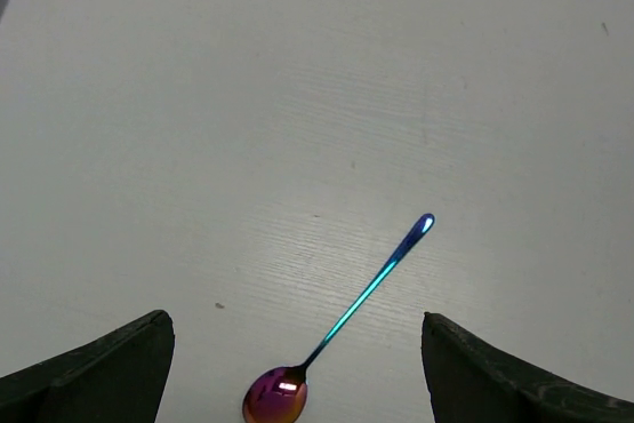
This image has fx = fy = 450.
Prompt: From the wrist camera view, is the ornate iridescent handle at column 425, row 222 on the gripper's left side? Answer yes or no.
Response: no

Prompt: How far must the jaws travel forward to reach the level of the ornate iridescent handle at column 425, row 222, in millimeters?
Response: about 173mm

